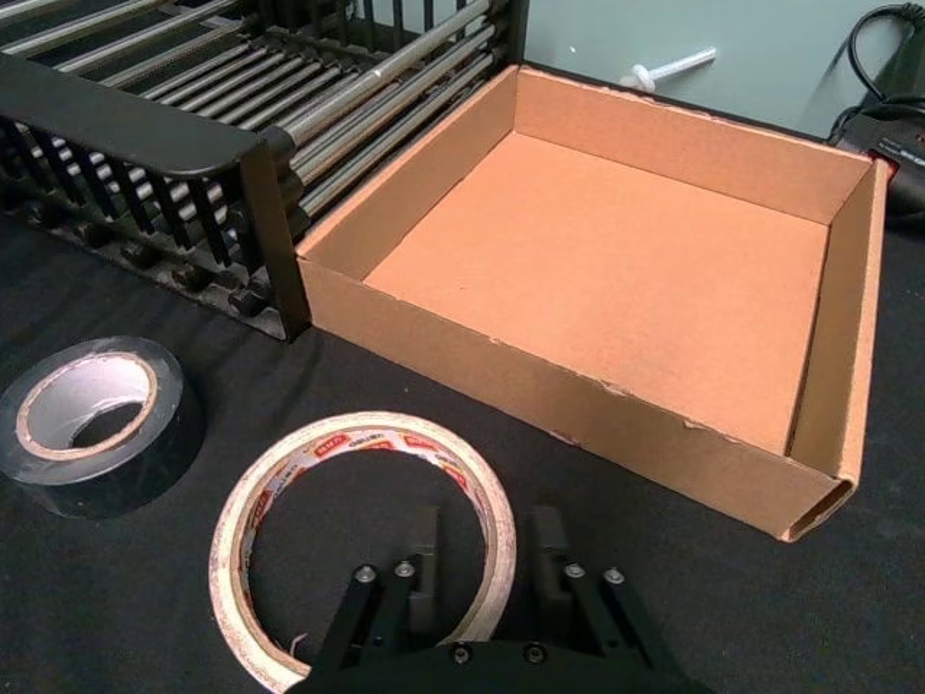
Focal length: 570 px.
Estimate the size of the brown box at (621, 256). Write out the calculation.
Physical span ≈ 20.2 cm
Opposite edges: (401, 156), (869, 369)
Apparent span = sqrt((869 - 401)^2 + (369 - 156)^2) = 514 px
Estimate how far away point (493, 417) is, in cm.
21.5
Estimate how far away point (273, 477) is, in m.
0.189
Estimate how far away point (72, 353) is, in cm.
20.0
